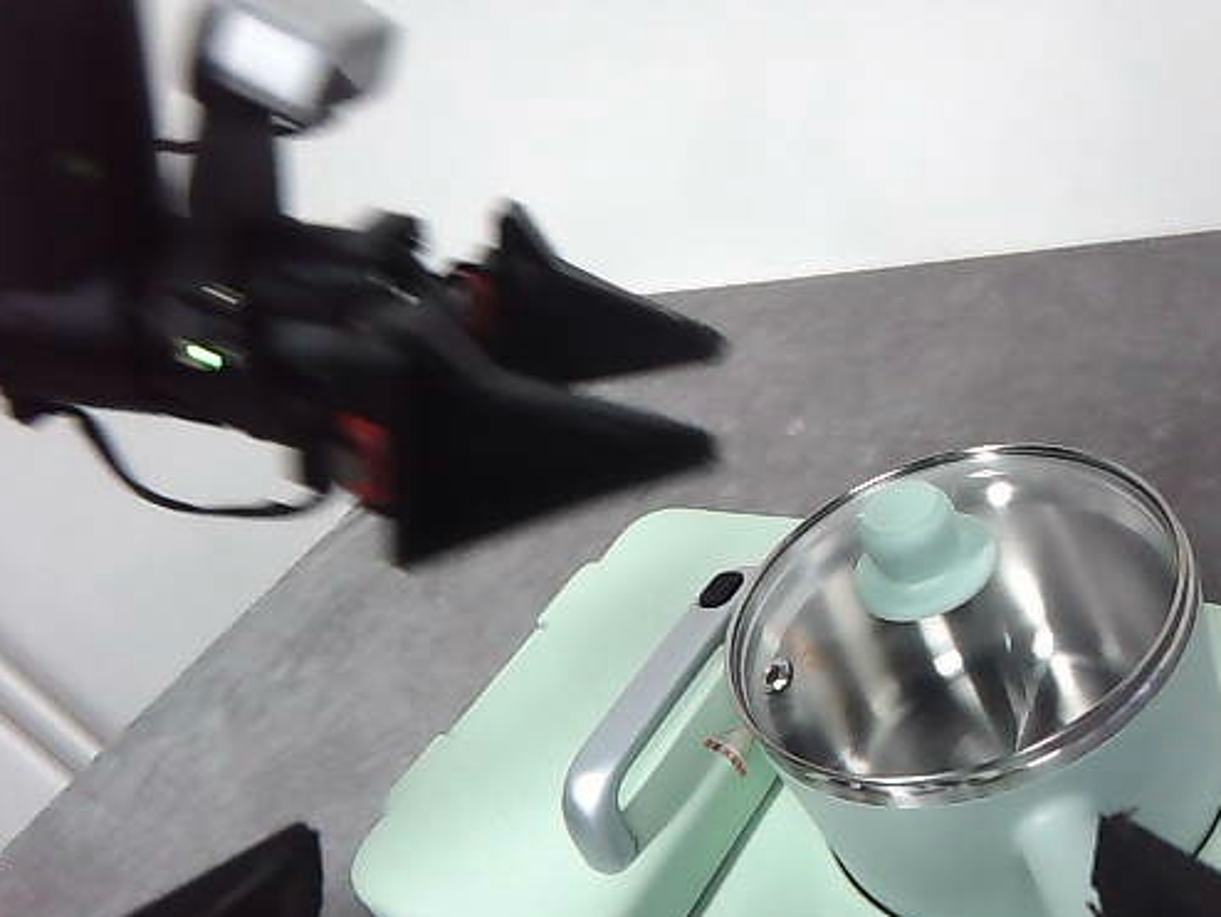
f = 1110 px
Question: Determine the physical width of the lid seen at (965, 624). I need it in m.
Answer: 0.106 m.

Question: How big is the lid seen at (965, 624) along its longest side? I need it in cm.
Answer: 15.3 cm.

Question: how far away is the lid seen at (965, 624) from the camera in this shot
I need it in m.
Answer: 0.358 m.

